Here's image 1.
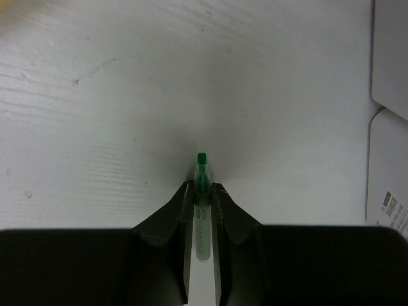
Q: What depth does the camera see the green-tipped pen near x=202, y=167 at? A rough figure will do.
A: about 137 mm
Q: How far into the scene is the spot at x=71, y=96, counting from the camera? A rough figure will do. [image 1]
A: about 101 mm
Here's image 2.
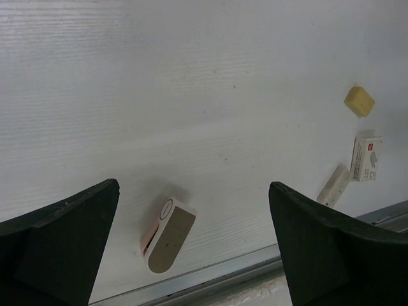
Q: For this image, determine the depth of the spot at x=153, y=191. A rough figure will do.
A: about 240 mm
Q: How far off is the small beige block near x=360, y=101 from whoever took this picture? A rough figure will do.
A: about 291 mm
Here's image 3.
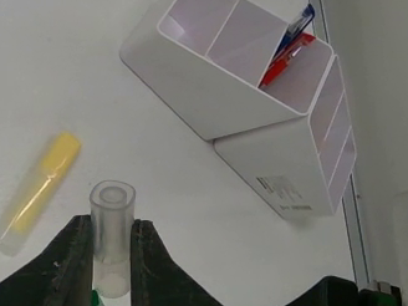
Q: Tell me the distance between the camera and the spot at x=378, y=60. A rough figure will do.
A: about 783 mm
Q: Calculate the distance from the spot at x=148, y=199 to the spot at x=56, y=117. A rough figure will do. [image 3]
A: about 124 mm
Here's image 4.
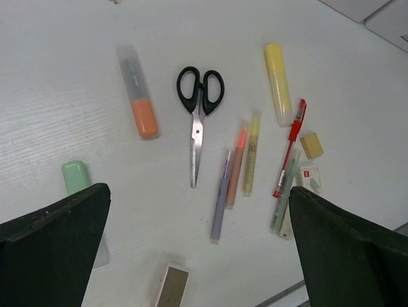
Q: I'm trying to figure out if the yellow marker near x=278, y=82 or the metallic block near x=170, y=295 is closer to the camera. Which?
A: the metallic block
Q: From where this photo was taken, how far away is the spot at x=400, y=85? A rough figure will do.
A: about 491 mm
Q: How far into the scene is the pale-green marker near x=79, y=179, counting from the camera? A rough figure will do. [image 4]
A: about 327 mm
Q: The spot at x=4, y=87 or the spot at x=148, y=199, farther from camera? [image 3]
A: the spot at x=148, y=199
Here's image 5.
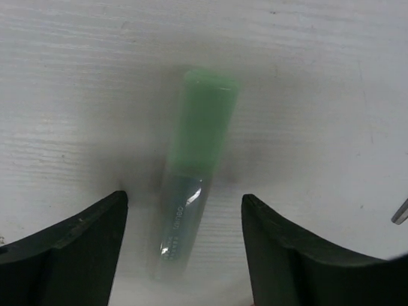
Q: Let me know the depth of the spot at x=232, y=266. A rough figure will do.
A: about 181 mm
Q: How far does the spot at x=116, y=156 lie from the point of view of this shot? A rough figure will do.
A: about 137 mm
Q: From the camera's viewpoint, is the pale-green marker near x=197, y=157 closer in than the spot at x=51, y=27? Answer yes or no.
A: no
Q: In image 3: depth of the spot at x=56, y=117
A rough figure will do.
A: about 437 mm
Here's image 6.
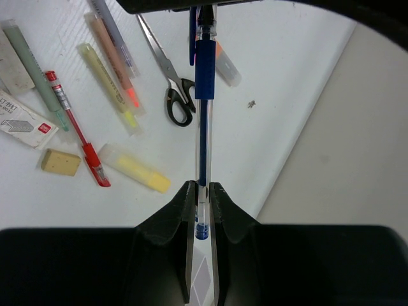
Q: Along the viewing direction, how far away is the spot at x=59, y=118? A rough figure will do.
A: about 249 mm
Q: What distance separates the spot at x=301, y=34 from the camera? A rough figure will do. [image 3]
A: about 498 mm
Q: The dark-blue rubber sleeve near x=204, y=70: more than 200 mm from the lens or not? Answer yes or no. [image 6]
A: no
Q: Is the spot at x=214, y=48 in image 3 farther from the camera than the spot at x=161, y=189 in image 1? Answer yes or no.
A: yes
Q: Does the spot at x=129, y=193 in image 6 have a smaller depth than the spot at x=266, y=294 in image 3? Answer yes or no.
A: yes
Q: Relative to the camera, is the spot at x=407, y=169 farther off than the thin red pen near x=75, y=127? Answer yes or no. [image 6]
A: yes
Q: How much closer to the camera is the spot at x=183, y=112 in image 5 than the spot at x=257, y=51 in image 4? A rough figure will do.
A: 300 mm
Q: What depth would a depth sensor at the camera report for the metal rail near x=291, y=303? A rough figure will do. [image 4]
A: about 388 mm
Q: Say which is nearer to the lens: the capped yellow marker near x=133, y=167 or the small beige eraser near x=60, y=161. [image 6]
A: the small beige eraser
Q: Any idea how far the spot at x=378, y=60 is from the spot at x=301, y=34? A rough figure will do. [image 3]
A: about 330 mm
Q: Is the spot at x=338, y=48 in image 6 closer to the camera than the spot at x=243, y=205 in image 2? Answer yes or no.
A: no
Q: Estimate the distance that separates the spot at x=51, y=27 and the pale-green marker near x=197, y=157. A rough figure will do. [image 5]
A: about 80 mm
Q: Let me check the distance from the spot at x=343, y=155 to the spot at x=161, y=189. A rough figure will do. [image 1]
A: about 125 mm
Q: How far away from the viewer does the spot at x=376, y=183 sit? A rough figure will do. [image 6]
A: about 538 mm
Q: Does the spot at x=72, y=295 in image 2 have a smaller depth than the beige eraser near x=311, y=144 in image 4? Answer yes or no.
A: yes
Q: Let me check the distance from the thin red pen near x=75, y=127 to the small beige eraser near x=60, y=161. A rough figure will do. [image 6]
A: about 39 mm
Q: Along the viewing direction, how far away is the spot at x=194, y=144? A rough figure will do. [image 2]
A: about 243 mm
